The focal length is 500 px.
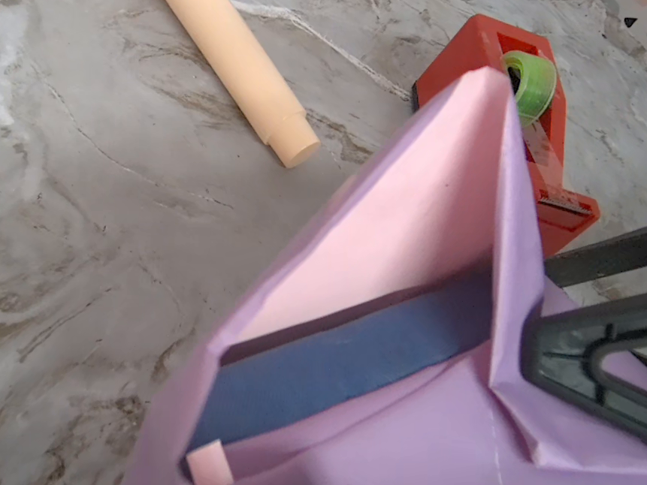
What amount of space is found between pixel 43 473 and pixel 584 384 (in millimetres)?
186

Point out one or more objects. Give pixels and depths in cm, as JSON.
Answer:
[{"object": "red tape dispenser", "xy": [500, 44], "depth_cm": 36.7}, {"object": "gift box", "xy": [339, 369], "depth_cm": 11.7}, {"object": "paper", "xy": [440, 203], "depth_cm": 12.8}]

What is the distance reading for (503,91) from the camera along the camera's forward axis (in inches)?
4.69

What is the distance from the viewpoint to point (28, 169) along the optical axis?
0.24 meters

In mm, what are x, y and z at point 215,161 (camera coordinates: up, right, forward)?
(46, -68, 303)

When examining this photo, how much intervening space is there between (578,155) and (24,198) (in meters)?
0.43

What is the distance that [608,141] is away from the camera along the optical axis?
0.51 m

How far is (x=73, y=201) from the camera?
24.4 centimetres

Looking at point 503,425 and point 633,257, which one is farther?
point 633,257

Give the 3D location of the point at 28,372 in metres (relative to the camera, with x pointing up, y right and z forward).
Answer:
(-0.054, -0.129, 0.197)

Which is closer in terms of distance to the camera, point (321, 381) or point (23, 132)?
point (321, 381)

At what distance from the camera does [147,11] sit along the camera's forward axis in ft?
1.11

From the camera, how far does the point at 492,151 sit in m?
0.13

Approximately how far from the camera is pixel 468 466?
120 mm

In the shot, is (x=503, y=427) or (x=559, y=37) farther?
(x=559, y=37)

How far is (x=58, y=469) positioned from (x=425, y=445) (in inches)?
6.03

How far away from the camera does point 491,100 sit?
0.12m

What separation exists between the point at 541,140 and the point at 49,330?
0.960 ft
